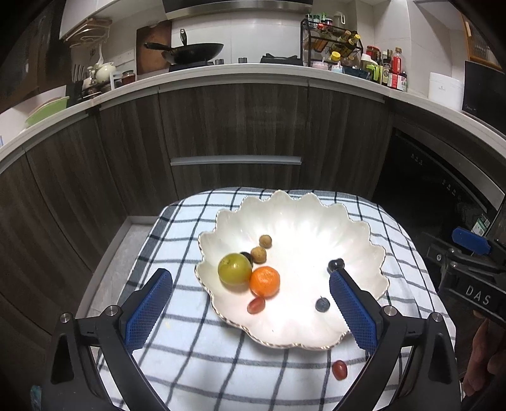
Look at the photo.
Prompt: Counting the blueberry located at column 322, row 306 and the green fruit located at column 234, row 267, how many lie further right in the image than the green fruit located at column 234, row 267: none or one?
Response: One.

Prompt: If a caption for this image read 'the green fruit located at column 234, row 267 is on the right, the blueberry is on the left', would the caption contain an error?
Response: Yes.

